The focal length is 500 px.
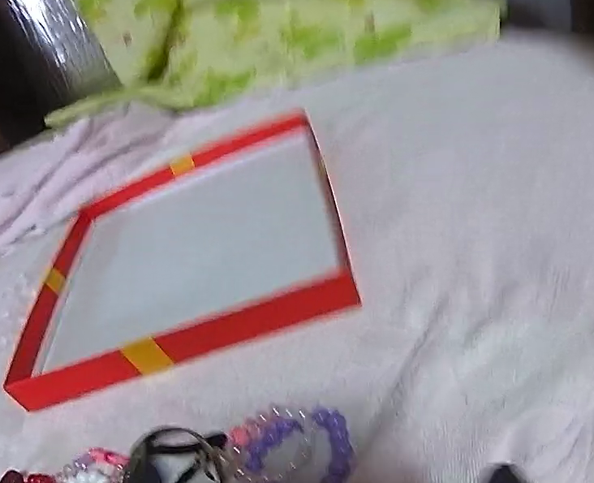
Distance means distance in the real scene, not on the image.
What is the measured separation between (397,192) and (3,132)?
3.315ft

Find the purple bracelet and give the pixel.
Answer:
(300,462)

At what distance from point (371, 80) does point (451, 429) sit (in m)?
0.503

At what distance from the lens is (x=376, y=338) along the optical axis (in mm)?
271

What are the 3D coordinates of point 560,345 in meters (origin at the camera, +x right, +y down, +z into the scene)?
(0.135, 0.049, 0.226)

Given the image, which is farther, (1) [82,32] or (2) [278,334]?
(1) [82,32]

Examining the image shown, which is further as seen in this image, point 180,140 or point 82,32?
point 82,32

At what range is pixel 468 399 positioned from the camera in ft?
0.717

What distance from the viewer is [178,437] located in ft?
0.855

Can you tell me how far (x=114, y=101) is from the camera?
2.611 feet

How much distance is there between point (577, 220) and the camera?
298mm

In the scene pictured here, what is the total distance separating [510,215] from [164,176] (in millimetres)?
353

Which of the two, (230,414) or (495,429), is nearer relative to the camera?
(495,429)

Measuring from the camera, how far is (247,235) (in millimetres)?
391

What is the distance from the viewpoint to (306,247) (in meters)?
0.352

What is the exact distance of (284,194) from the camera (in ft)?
1.387

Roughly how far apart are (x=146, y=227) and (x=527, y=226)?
1.112 ft

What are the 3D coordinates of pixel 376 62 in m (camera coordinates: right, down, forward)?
(0.109, -0.259, 0.679)
